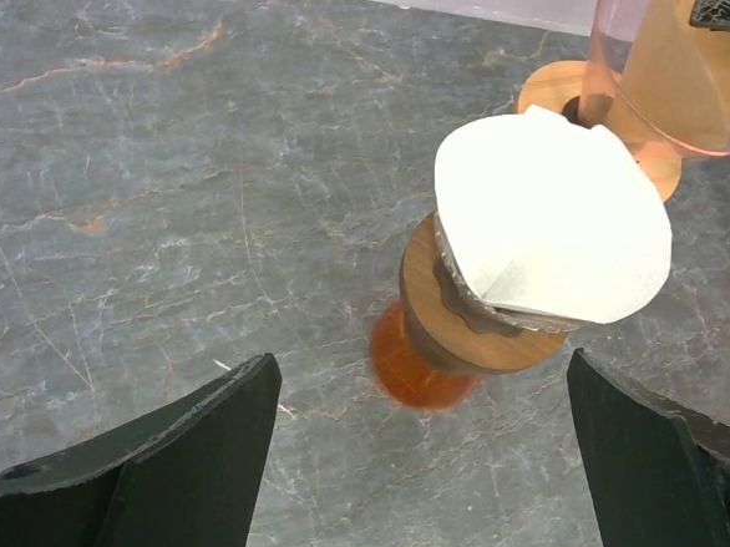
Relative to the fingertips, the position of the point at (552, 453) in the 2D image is lower.
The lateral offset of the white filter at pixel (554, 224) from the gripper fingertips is 5.2 centimetres to the right.
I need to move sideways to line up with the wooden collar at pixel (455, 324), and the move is 1.4 centimetres to the right.
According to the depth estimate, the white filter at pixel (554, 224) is 21.6 centimetres from the camera.
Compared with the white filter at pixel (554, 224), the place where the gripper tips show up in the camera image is lower.
